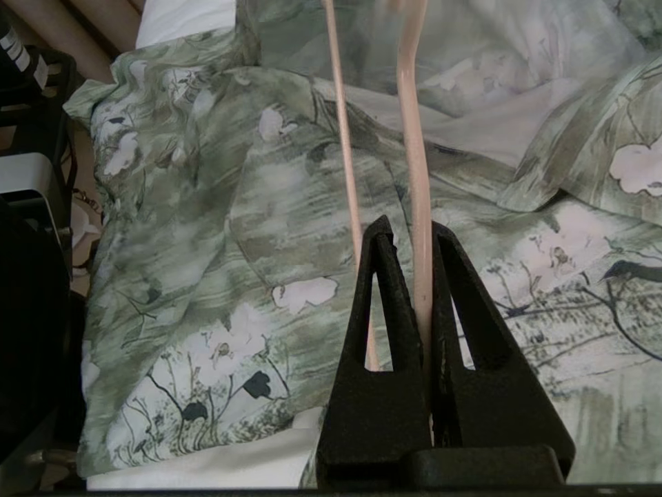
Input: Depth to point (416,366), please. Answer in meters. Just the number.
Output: 0.084
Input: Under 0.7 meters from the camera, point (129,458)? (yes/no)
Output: Yes
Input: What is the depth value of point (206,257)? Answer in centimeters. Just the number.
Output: 34.1
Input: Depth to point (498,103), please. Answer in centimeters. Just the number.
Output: 29.6
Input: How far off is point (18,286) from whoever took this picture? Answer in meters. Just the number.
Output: 0.389
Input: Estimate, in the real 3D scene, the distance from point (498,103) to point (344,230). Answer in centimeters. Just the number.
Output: 13.7
